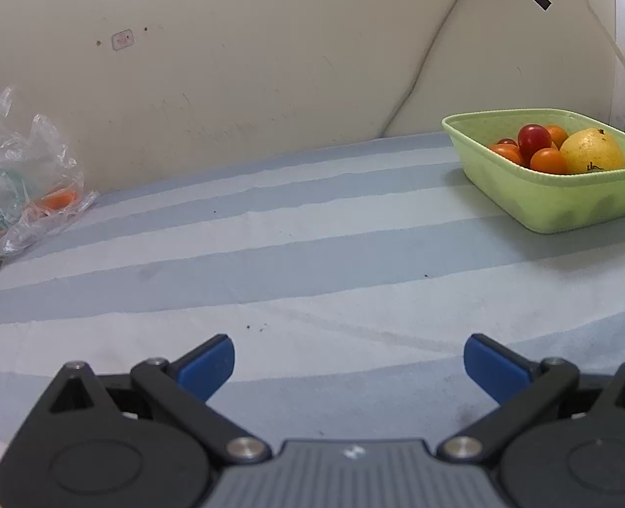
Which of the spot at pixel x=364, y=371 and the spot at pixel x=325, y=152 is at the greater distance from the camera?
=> The spot at pixel x=325, y=152.
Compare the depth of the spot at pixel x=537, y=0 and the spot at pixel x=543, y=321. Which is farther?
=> The spot at pixel x=537, y=0.
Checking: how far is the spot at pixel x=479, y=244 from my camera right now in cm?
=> Approx. 23cm.
